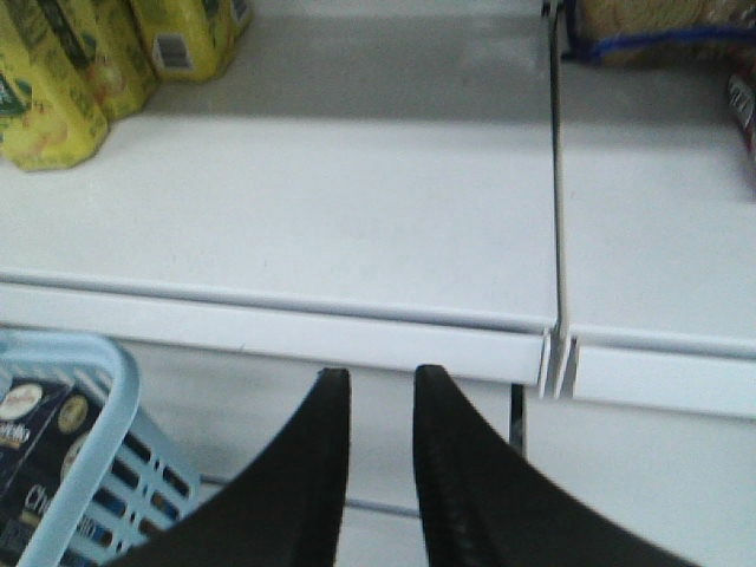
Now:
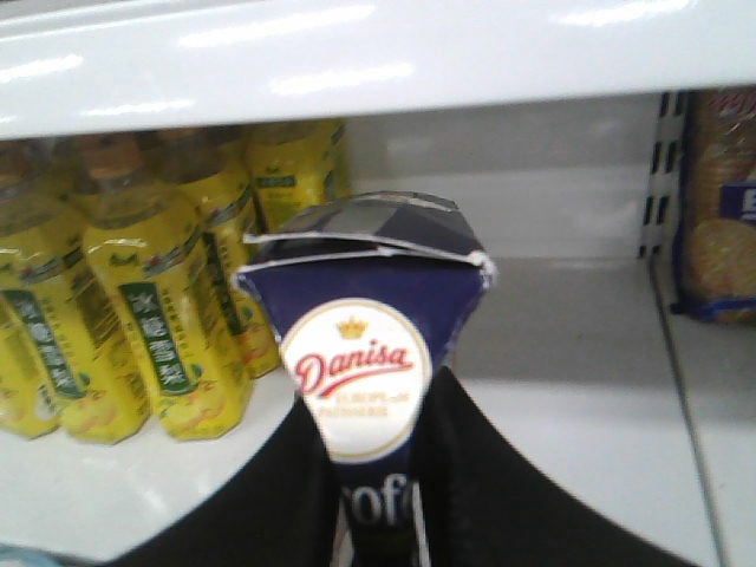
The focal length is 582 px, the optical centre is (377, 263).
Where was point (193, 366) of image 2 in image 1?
[18, 82]
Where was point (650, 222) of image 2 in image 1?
out of view
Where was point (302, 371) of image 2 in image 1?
moved
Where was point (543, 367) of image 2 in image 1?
[423, 110]
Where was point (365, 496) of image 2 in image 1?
moved
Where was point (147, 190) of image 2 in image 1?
out of view
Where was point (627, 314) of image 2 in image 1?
[518, 64]
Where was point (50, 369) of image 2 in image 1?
out of view
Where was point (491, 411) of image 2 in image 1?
[362, 147]
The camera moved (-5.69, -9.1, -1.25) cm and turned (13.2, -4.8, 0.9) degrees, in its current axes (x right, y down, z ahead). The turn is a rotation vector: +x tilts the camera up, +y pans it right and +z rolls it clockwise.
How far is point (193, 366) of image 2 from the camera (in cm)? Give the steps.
In image 1: (18, 82)
Lens distortion: small
Without the rotation = (18, 82) rotated by (-13.2, 4.8, -0.9) degrees = (93, 231)
Disparity in y = 231 - 366 = -135 px
Pixels from centre = 231 - 263 = -32 px
Depth = (focal length × move down - pixels from centre × move ahead) / disparity = (582 × (-9.1) - (-32) × (-1.25)) / (-135) = (-5296.2 - 40) / (-135) = -5336.2 / (-135) = 39.5 cm
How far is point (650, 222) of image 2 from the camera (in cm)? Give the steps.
In image 1: out of view, so can't triangulate
Depth ≈ 51.9 cm
